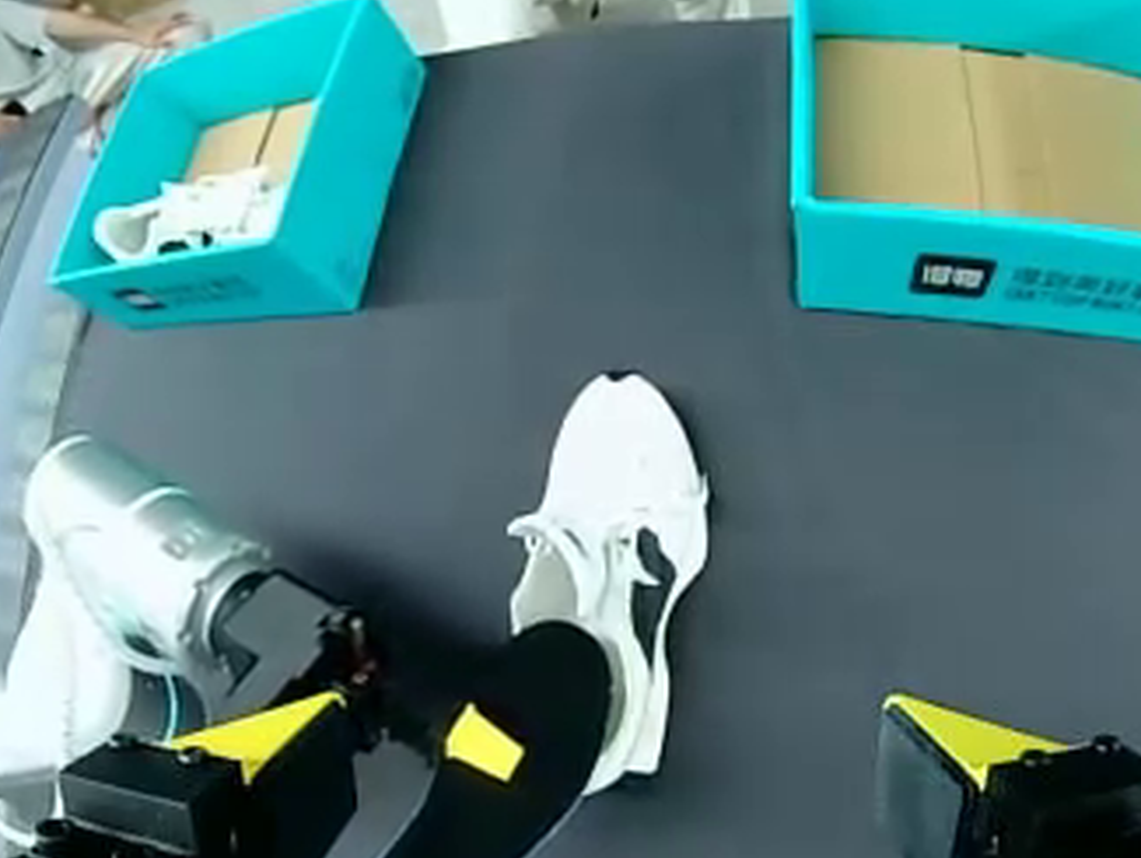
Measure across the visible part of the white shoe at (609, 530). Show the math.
Physical span ~ 27.9 cm
Opposite edges: (609, 376), (609, 786)
Apparent span = 786 - 376 = 410 px
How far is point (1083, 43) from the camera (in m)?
0.514
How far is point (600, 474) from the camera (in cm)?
48.4
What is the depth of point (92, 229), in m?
0.663
